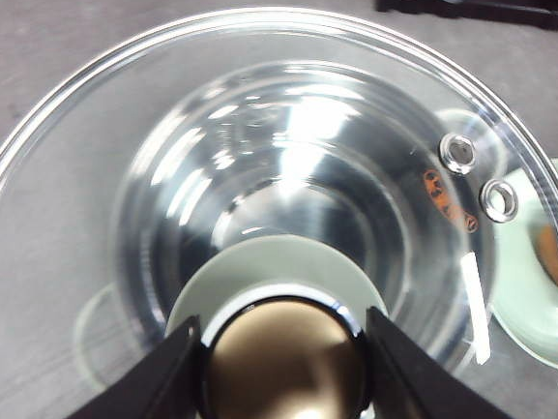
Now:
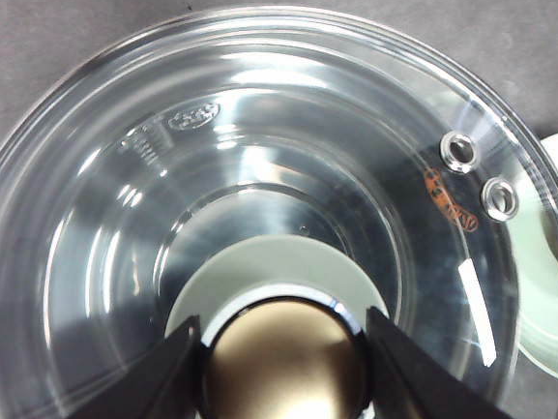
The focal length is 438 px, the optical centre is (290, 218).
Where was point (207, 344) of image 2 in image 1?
moved
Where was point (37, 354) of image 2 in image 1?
[147, 261]
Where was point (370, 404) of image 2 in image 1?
moved
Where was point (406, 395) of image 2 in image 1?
on the gripper
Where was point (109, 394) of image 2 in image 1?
on the gripper
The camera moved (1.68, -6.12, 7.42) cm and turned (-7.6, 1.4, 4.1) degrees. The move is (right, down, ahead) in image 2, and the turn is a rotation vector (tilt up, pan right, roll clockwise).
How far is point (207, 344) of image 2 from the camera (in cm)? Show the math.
In image 1: it moved, so can't triangulate
Estimated depth ≈ 10.9 cm
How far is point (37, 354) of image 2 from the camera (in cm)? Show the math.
In image 1: (147, 261)
Lens distortion: small
With the camera's turn undone = (147, 261) rotated by (7.6, -1.4, -4.1) degrees = (137, 213)
Disparity in y = 213 - 354 = -141 px
Pixels from centre = 213 - 218 = -5 px
Depth = (focal length · move down - pixels from centre · move ahead) / disparity = (438 · (-6.12) - (-5) · 7.42) / (-141) = (-2680.56 - (-37.1)) / (-141) = -2643.46 / (-141) = 18.7 cm
